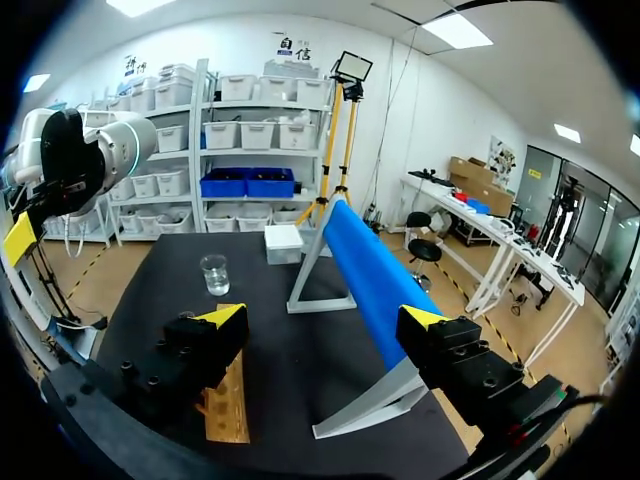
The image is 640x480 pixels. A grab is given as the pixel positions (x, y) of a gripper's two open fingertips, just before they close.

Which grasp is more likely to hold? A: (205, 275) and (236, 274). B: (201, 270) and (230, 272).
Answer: B

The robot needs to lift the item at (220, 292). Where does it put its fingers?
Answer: [[199, 274], [231, 268]]

